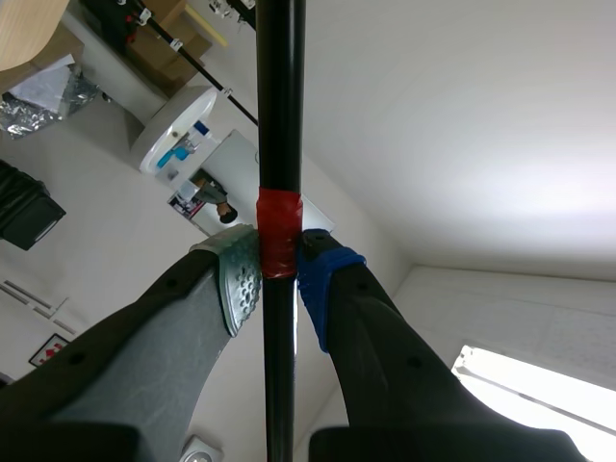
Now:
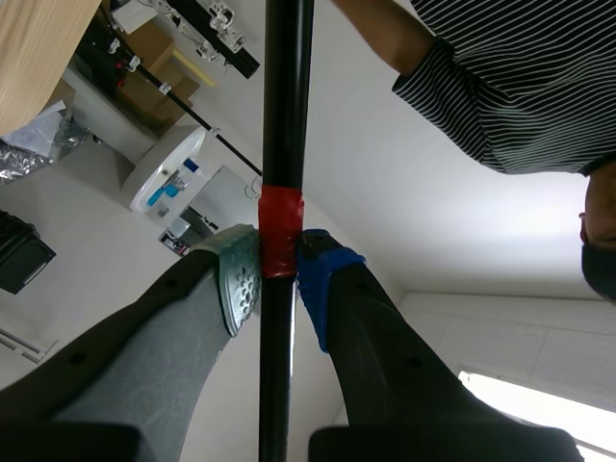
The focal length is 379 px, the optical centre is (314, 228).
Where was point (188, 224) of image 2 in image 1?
[197, 188]
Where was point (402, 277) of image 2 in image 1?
[411, 251]
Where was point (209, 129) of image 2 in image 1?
[221, 89]
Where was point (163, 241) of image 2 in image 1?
[172, 204]
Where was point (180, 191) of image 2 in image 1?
[190, 154]
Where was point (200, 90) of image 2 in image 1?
[212, 50]
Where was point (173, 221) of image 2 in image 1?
[183, 185]
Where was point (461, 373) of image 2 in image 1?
[464, 347]
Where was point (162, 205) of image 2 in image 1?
[171, 168]
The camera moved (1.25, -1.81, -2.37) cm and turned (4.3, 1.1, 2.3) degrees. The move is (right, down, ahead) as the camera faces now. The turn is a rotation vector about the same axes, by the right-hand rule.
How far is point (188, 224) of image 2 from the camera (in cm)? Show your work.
In image 1: (197, 188)
Lens distortion: small
With the camera's turn undone = (197, 188) rotated by (-4.3, -1.1, -2.3) degrees = (189, 221)
Parallax in y = 221 − 224 = -3 px, too small to triangulate
Estimated depth ≈ 236.9 cm
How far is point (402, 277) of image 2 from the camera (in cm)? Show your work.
In image 1: (411, 251)
Lens distortion: small
With the camera's turn undone = (411, 251) rotated by (-4.3, -1.1, -2.3) degrees = (405, 276)
Parallax in x = 405 − 402 = 3 px, too small to triangulate
Estimated depth ≈ 285.4 cm
